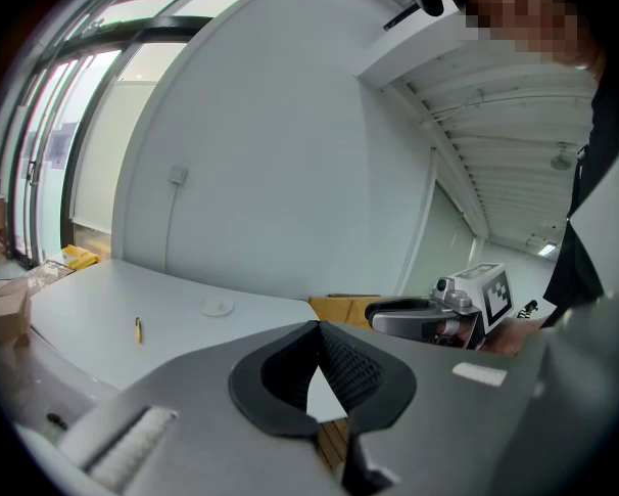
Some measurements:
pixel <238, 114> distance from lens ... 63 cm
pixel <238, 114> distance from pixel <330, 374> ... 105 cm
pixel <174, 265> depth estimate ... 68 cm
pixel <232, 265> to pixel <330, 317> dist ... 78 cm
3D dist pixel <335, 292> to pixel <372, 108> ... 150 cm
